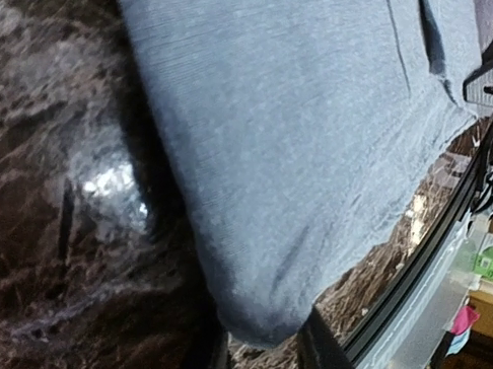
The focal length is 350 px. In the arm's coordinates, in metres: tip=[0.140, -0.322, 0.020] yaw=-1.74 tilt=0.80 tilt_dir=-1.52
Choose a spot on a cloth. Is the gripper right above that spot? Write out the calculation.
Cloth: at (303, 114)
Going straight down, the gripper lands at: (264, 319)
Error right in the image ≈ 0.013 m
Error up in the image ≈ 0.059 m
Image right, in the arm's axes = (cos(yaw), sin(yaw)) = (cos(-1.74), sin(-1.74)) = (-0.168, -0.986)
Image up, in the arm's axes = (-sin(yaw), cos(yaw)) = (0.986, -0.168)
Move = error right * image right + error up * image up = 0.013 * (-0.168, -0.986) + 0.059 * (0.986, -0.168) = (0.056, -0.023) m
Target = tip + move = (0.140, -0.322) + (0.056, -0.023) = (0.196, -0.345) m
Length of the move = sqrt(0.056^2 + (-0.023)^2) = 0.061 m
Lined up (within 0.02 m)? 0.061 >= 0.02, so no
